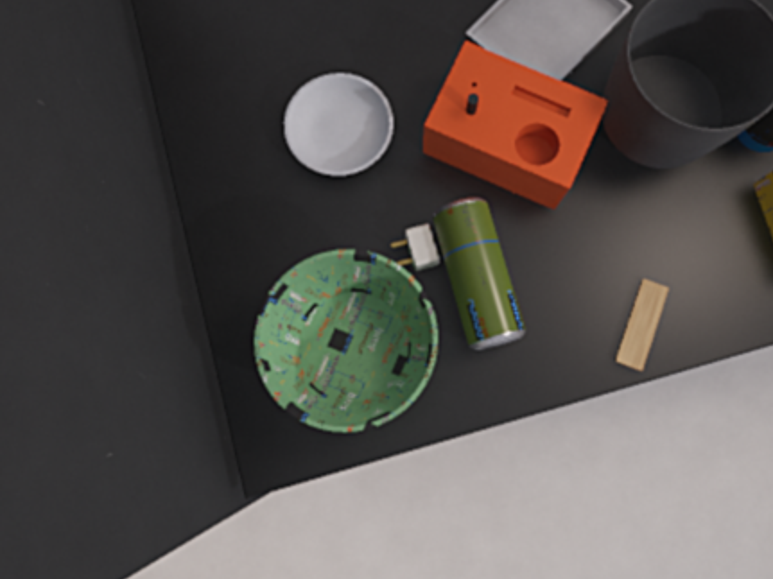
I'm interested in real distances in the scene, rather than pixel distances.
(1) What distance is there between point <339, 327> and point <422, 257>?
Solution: 10.4cm.
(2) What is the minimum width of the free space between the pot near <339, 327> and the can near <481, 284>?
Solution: 3.6cm.
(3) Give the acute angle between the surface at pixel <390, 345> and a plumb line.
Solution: 90 deg.
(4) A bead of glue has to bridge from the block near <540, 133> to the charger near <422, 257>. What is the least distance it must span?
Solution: 7.3cm.
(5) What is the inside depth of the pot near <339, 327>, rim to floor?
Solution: 6.6cm.
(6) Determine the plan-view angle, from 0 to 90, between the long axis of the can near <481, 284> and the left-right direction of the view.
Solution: 76 deg.
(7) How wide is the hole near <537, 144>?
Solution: 4.1cm.
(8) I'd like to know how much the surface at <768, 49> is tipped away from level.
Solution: 88 deg.
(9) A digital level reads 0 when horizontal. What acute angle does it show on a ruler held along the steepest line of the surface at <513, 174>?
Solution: 89 deg.
